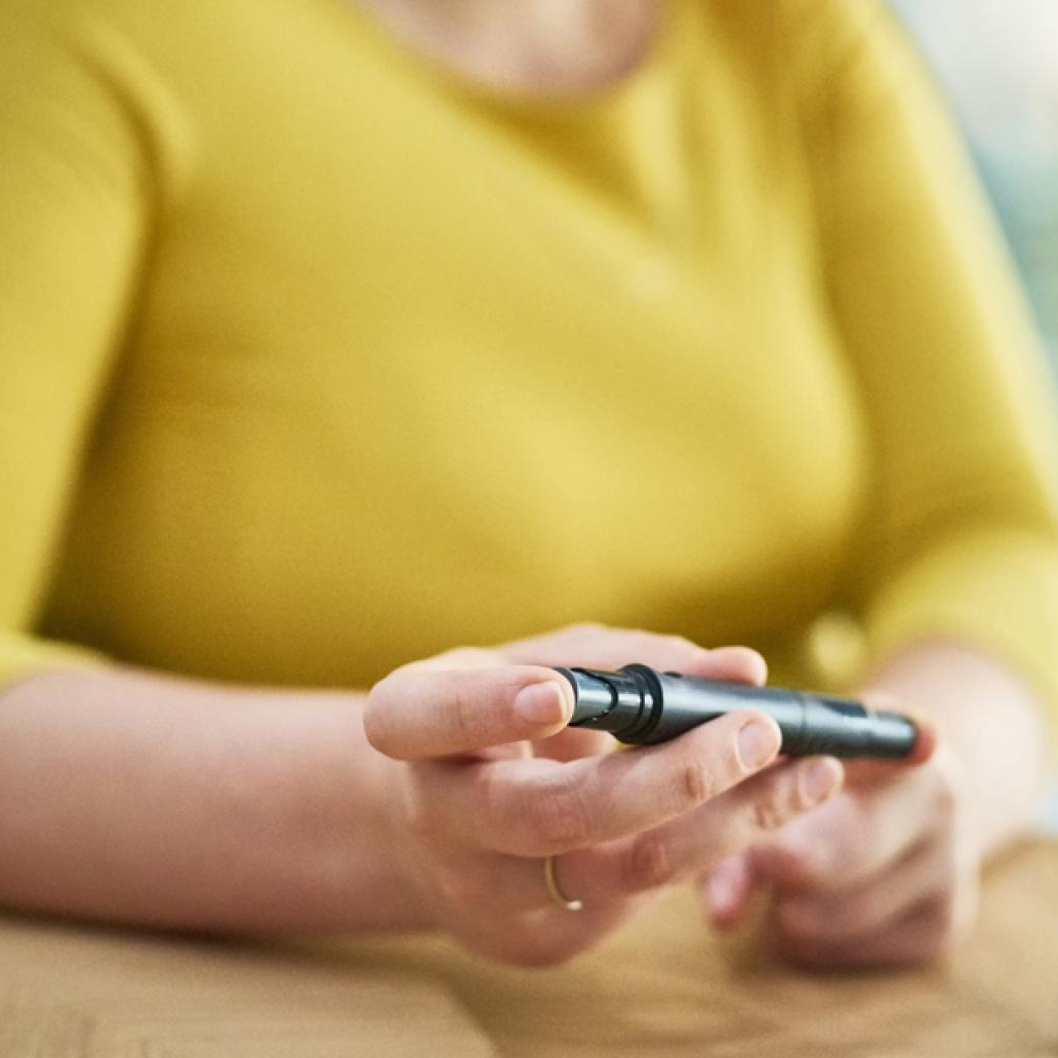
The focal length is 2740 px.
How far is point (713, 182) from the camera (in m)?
1.149
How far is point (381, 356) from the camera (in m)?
0.991
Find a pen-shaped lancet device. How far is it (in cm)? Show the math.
Position in the image: (699, 701)
Edge pixels: (560, 673), (917, 734)
Size in the image = sqrt((917 - 560)^2 + (734 - 673)^2) = 362 px
Actual size: about 9.3 cm
Depth = focal length * actual size / size in the image = 2740 * 9.3 / 362 = 70.4 cm
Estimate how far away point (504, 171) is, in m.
1.063
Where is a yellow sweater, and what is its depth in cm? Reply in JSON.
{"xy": [338, 349], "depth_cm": 98.6}
